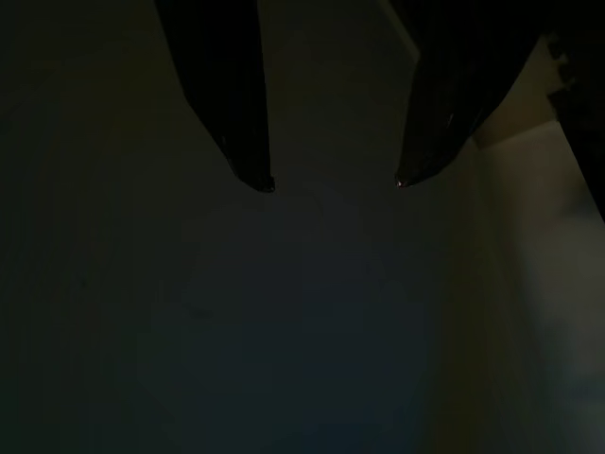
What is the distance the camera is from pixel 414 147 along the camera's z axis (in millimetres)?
101

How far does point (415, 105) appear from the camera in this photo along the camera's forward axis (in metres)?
0.098

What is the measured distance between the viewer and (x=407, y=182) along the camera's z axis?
0.105 meters

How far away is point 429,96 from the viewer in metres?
0.088

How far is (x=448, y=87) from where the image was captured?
0.253 ft
